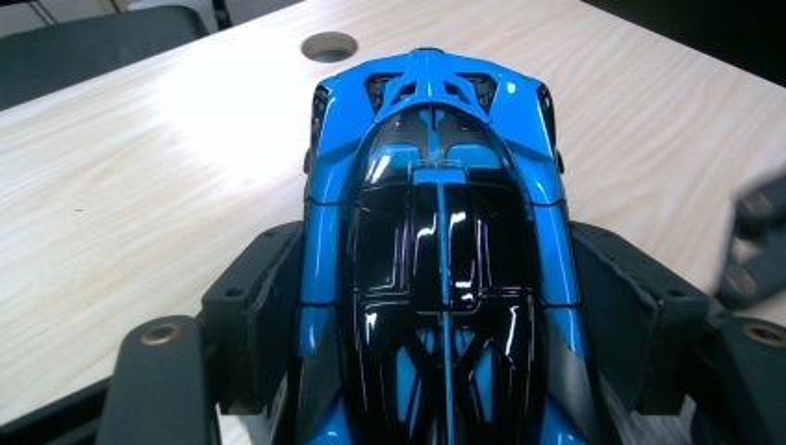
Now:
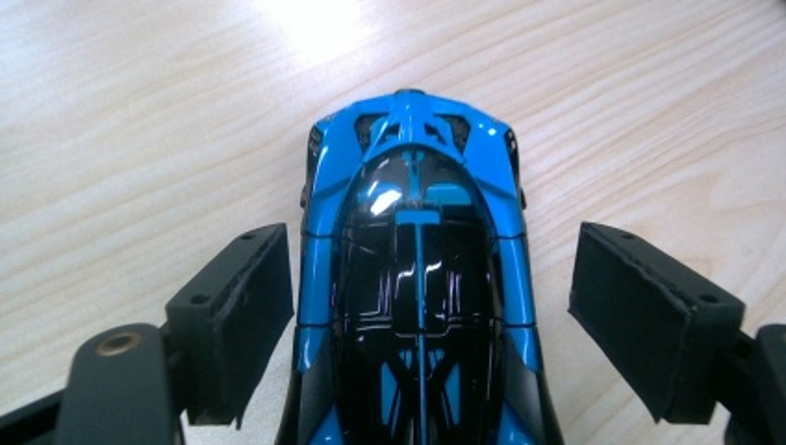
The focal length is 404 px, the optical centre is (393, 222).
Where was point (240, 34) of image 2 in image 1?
[2, 311]
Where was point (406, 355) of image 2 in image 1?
moved
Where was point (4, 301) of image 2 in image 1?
out of view
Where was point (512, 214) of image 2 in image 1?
moved
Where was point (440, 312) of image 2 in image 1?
moved
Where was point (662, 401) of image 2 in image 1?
on the gripper
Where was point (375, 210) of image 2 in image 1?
moved
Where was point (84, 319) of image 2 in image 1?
out of view
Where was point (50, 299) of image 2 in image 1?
out of view
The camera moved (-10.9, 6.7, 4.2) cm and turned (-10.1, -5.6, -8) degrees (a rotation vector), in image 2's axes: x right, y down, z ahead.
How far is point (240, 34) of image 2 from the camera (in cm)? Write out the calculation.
Same point in image 1: (2, 311)
Lens distortion: small
With the camera's turn undone = (2, 311) rotated by (10.1, 5.6, 8) degrees = (73, 187)
Disparity in x = 73 - 240 = -167 px
Pixels from centre = 73 - 393 = -320 px
Depth = (focal length · move right - pixels from centre · move ahead) / disparity = (404 · (-10.9) - (-320) · 4.2) / (-167) = (-4403.6 - (-1344)) / (-167) = -3059.6 / (-167) = 18.3 cm
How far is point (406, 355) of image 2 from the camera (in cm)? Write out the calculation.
Same point in image 1: it moved, so can't triangulate
Estimated depth ≈ 7.8 cm
